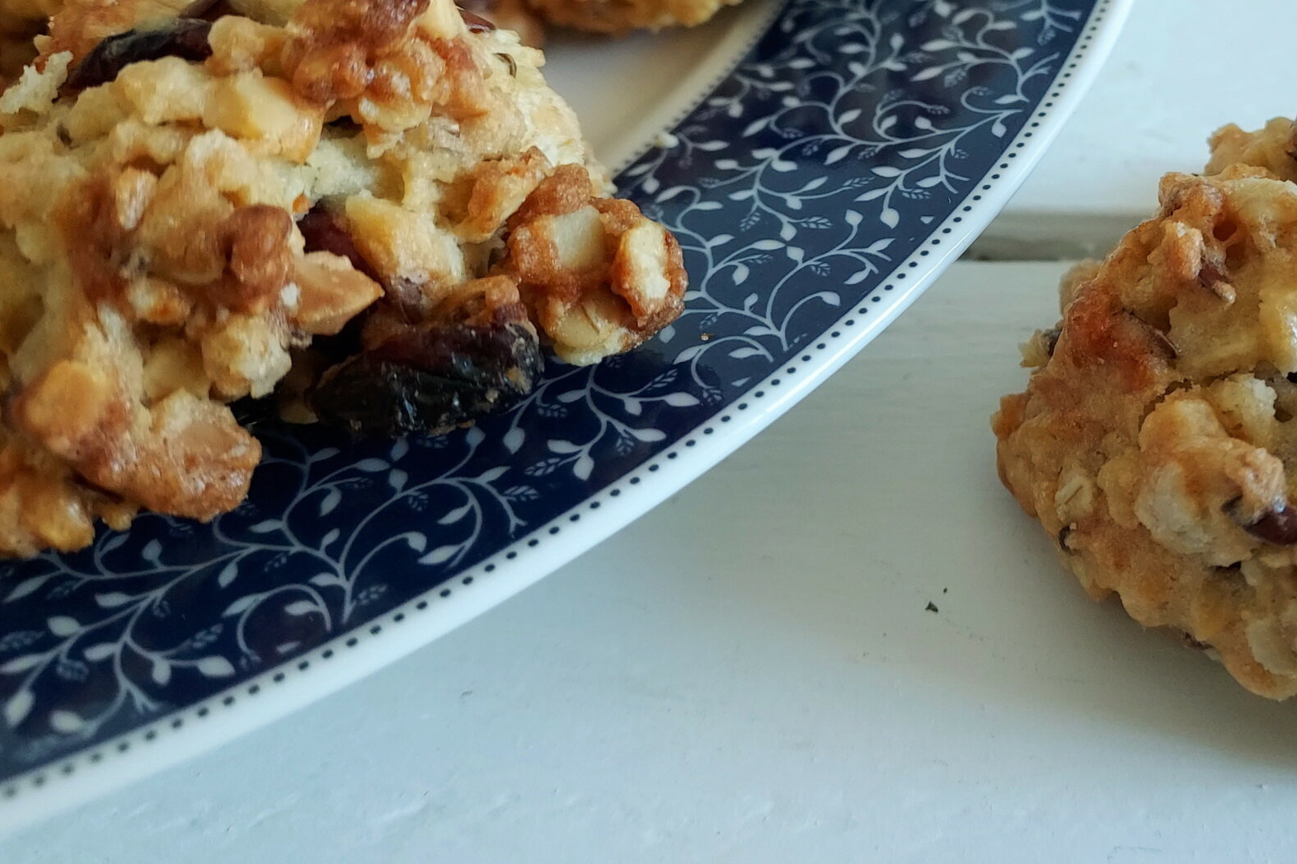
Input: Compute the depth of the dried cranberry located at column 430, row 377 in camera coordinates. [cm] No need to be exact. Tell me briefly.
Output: The depth is 16 cm.
